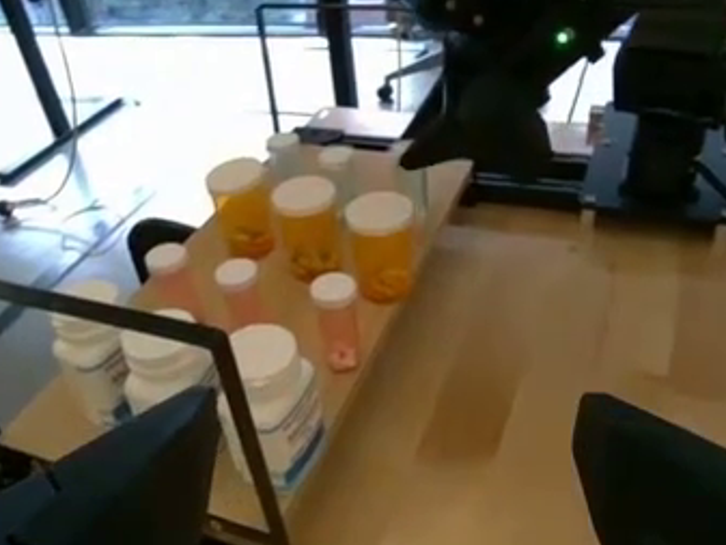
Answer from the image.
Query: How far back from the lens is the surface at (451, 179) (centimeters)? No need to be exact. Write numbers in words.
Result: sixty-two centimetres
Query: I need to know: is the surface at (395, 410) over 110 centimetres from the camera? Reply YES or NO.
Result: NO
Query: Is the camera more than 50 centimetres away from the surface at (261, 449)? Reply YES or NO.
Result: NO
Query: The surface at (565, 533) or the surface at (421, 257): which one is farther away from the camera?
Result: the surface at (421, 257)
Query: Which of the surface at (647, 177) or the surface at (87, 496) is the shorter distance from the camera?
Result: the surface at (87, 496)
